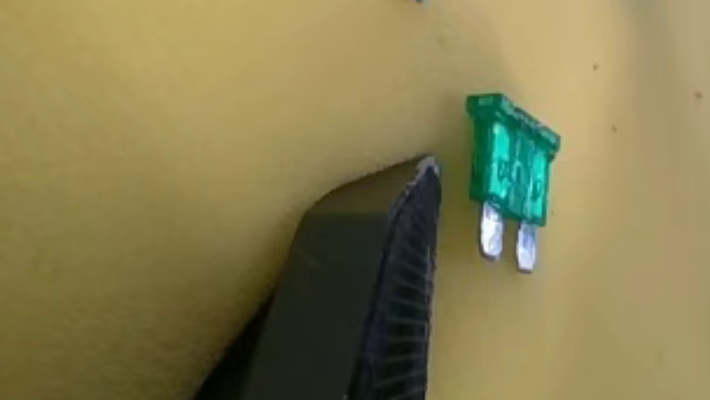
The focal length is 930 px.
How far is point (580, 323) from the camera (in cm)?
14.3
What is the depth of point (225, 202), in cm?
7.9
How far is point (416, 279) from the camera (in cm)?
8.2
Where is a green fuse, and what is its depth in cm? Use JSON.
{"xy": [510, 164], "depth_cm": 11.9}
